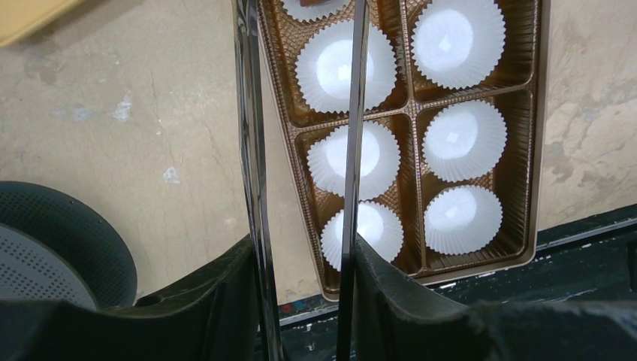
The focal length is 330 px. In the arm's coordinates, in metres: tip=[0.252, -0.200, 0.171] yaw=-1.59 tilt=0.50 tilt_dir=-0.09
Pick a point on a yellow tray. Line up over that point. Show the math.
Yellow tray: at (25, 14)
Going straight down, the gripper lands at: (307, 158)
Offset right in the picture ≈ -0.210 m
Offset up in the picture ≈ 0.109 m
Picture right, in the arm's axes = (cos(yaw), sin(yaw)) = (cos(-1.59), sin(-1.59)) = (-0.019, -1.000)
Picture up, in the arm's axes = (-sin(yaw), cos(yaw)) = (1.000, -0.019)
Move = offset right × picture right + offset up × picture up = -0.210 × (-0.019, -1.000) + 0.109 × (1.000, -0.019) = (0.113, 0.208) m
Goal = tip + move = (0.252, -0.200) + (0.113, 0.208) = (0.365, 0.008) m
Distance to move = √(0.113² + 0.208²) = 0.237 m
Lined up already (within 0.02 m)? 0.237 ≥ 0.02, so no
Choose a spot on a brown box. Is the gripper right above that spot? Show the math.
Brown box: at (511, 88)
Going straight down, the gripper lands at: (307, 158)
Offset right in the picture ≈ 0.157 m
Offset up in the picture ≈ 0.060 m
Picture right, in the arm's axes = (cos(yaw), sin(yaw)) = (cos(-1.59), sin(-1.59)) = (-0.019, -1.000)
Picture up, in the arm's axes = (-sin(yaw), cos(yaw)) = (1.000, -0.019)
Move = offset right × picture right + offset up × picture up = 0.157 × (-0.019, -1.000) + 0.060 × (1.000, -0.019) = (0.057, -0.158) m
Goal = tip + move = (0.252, -0.200) + (0.057, -0.158) = (0.309, -0.358) m
Distance to move = √(0.057² + (-0.158)²) = 0.168 m
Lined up (within 0.02 m)? 0.168 ≥ 0.02, so no
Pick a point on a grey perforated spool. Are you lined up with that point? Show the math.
Grey perforated spool: at (38, 277)
Going straight down, the gripper lands at: (307, 158)
Offset right in the picture ≈ -0.221 m
Offset up in the picture ≈ -0.091 m
Picture right, in the arm's axes = (cos(yaw), sin(yaw)) = (cos(-1.59), sin(-1.59)) = (-0.019, -1.000)
Picture up, in the arm's axes = (-sin(yaw), cos(yaw)) = (1.000, -0.019)
Move = offset right × picture right + offset up × picture up = -0.221 × (-0.019, -1.000) + (-0.091) × (1.000, -0.019) = (-0.087, 0.223) m
Goal = tip + move = (0.252, -0.200) + (-0.087, 0.223) = (0.165, 0.023) m
Distance to move = √((-0.087)² + 0.223²) = 0.239 m
Lined up (within 0.02 m)? 0.239 ≥ 0.02, so no
